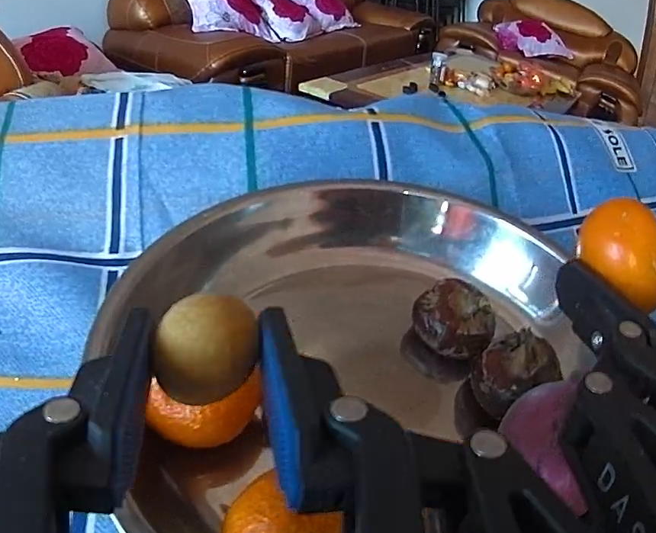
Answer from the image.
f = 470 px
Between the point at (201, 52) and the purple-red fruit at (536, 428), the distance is 2005 mm.
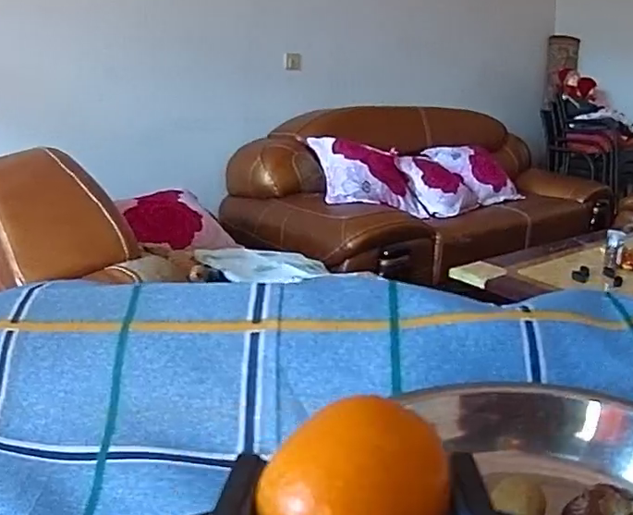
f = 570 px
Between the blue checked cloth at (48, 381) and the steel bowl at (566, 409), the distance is 289 mm.
